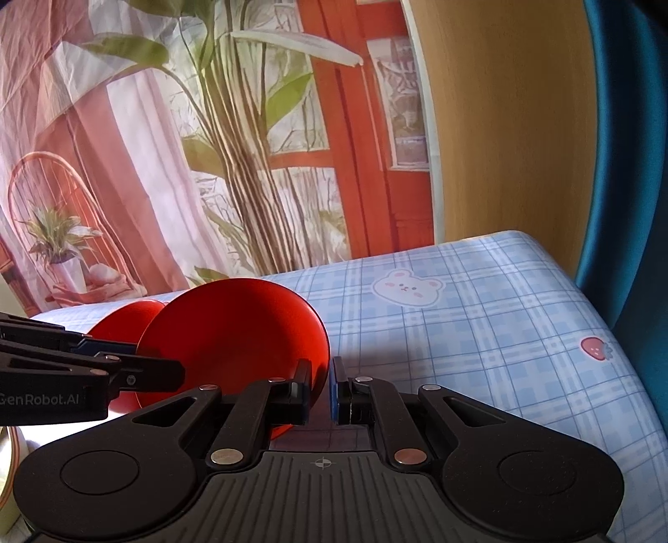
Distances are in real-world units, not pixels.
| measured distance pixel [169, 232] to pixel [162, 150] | 13.6 cm |
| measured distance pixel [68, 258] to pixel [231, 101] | 52.0 cm |
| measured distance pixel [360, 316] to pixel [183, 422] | 21.8 cm |
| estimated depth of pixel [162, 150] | 36.7 cm |
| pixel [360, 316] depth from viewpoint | 27.3 cm |
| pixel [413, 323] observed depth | 24.9 cm |
